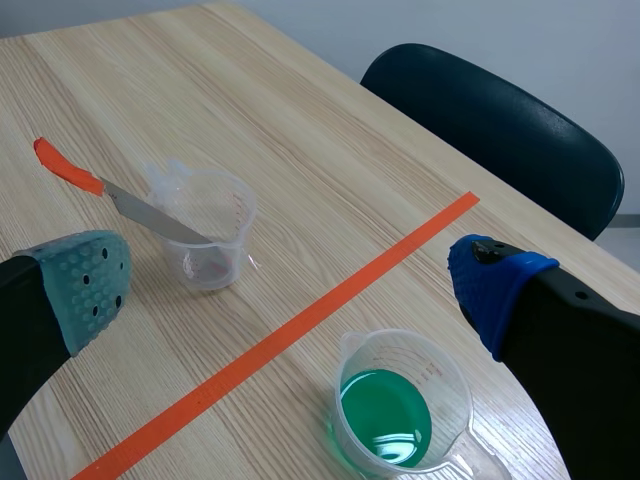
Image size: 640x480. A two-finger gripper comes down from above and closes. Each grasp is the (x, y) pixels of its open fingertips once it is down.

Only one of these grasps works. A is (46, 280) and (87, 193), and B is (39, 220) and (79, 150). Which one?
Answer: B

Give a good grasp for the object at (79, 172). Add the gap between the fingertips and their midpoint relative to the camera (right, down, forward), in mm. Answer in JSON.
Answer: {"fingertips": [[61, 204], [84, 163]], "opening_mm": 38, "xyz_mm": [-161, -35, 246]}

